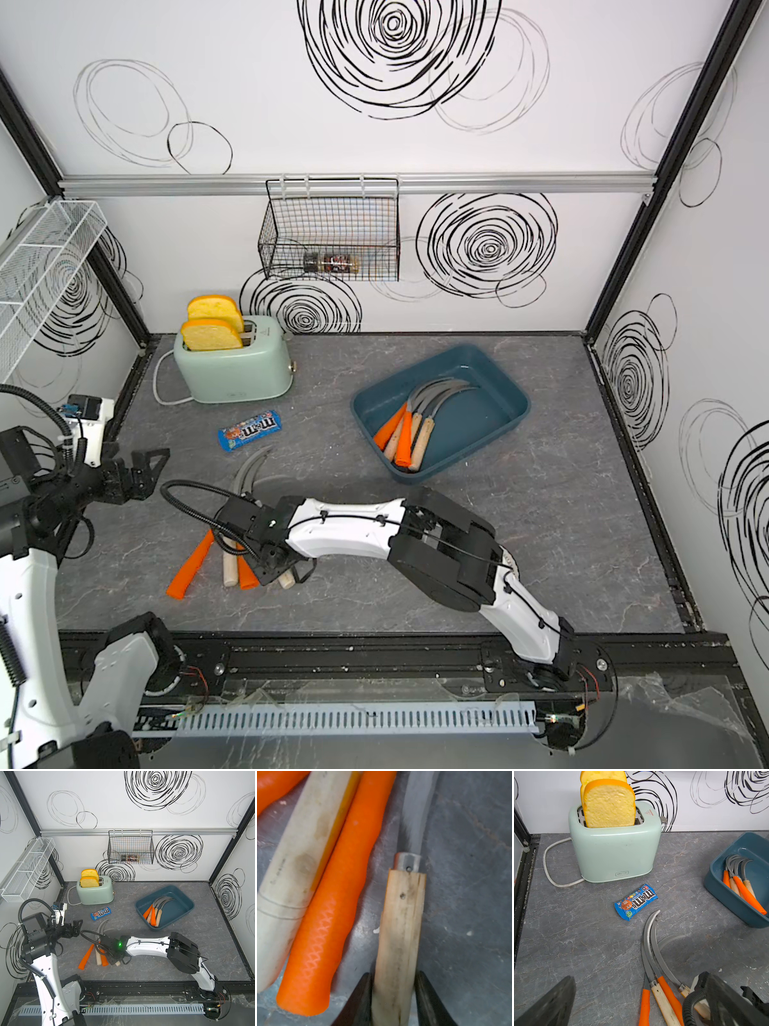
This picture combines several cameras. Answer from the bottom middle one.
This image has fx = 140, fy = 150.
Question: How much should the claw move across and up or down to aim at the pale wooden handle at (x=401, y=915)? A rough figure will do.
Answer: right by 0in, up by 2in

